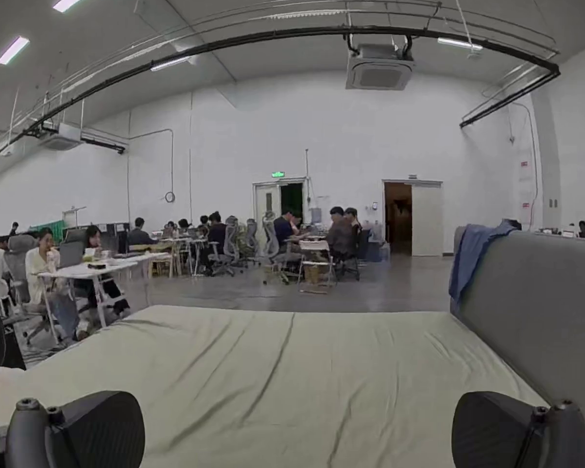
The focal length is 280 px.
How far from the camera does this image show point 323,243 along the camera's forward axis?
3.795 meters

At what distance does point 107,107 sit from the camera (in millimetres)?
7568

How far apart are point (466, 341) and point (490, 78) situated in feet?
28.462

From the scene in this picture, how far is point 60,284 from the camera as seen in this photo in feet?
6.981

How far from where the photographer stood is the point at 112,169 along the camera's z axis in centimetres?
843.6

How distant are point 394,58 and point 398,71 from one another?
0.296 meters

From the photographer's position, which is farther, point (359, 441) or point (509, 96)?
point (509, 96)

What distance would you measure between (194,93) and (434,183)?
25.268 feet

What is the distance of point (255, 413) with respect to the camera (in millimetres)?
683

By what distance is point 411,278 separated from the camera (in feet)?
15.640

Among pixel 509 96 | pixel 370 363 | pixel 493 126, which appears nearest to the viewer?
pixel 370 363

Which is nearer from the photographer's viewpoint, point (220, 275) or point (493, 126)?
point (220, 275)

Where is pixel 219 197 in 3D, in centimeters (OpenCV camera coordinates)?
(-213.4, -110.6, 790.8)

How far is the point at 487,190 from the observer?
6.615 m

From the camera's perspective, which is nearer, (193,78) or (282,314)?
(282,314)

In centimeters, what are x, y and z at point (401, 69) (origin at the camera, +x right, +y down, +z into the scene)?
(162.1, -255.3, 356.2)

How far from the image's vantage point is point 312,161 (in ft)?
24.567

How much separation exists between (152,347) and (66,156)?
1203.7 cm

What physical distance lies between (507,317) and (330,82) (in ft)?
26.118

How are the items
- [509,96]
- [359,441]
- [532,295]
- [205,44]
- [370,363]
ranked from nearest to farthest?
[359,441], [532,295], [370,363], [205,44], [509,96]

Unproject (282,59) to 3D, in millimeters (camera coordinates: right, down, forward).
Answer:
(-293, -4722, 6552)

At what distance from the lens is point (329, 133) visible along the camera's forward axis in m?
7.365

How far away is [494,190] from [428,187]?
2.105 meters
